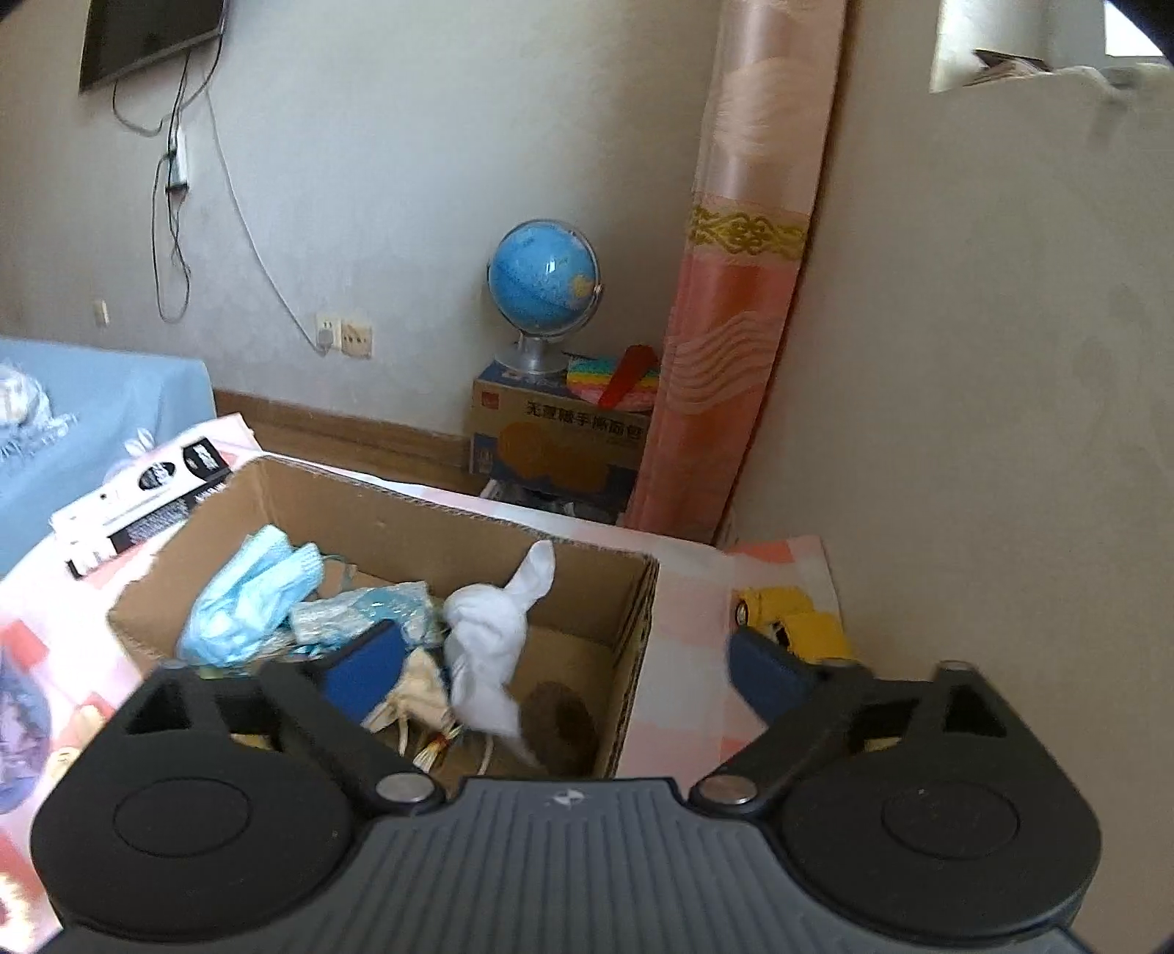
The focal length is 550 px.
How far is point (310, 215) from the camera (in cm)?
105.5
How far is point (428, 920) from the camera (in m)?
0.04
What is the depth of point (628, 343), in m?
1.11
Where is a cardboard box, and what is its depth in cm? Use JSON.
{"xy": [540, 439], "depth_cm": 99.2}
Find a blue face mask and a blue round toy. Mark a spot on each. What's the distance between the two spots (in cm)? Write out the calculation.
Blue face mask: at (246, 601), depth ≈ 22.3 cm
Blue round toy: at (544, 269), depth ≈ 86.5 cm
Difference across the image ≈ 45.3 cm
Depth difference = 86.5 - 22.3 = 64.2 cm
Distance = √(difference across the image² + depth difference²) = √(45.3² + 64.2²) = 78.6 cm
